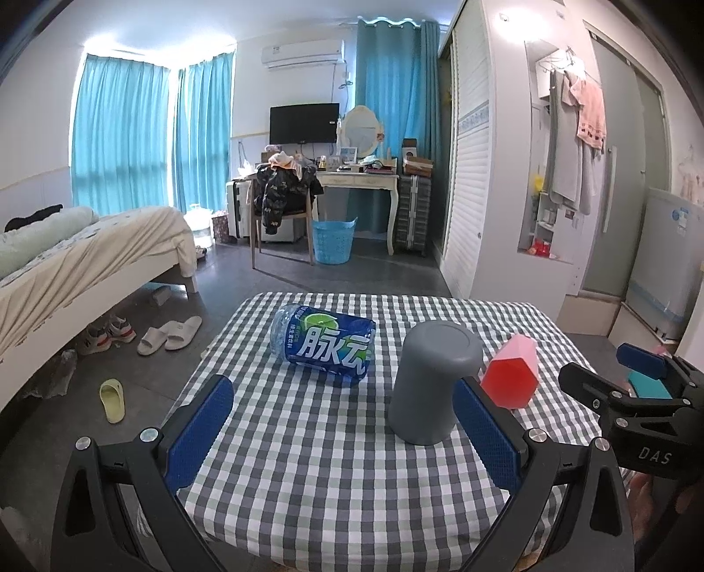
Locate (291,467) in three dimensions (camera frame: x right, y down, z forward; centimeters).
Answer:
(-4.3, 14.1, 19.9)

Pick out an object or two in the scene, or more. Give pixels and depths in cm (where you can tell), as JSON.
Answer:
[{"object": "smooth grey plastic cup", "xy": [429, 383], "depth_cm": 19.1}, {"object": "grey-and-white checked tablecloth", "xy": [317, 462], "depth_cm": 20.6}, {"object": "blue-labelled clear plastic bottle", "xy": [326, 346]}]

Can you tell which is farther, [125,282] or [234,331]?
[125,282]

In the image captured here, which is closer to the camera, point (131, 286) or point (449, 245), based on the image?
point (131, 286)

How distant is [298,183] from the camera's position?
166.5 centimetres

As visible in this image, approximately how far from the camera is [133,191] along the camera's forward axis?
228.8cm

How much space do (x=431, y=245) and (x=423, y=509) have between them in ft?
8.021

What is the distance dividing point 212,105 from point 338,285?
2920 millimetres

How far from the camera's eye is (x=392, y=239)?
2.353 metres

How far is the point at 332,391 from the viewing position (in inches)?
11.21

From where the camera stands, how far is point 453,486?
6.99 inches

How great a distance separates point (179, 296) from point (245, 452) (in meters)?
1.706

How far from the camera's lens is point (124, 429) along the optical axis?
0.663 metres

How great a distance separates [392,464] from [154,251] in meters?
1.510

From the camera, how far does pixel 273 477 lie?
188 mm

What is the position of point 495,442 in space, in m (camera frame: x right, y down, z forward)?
(0.049, 0.044, 0.067)

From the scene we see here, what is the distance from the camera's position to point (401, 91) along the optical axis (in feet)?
6.661

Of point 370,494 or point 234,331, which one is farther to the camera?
point 234,331
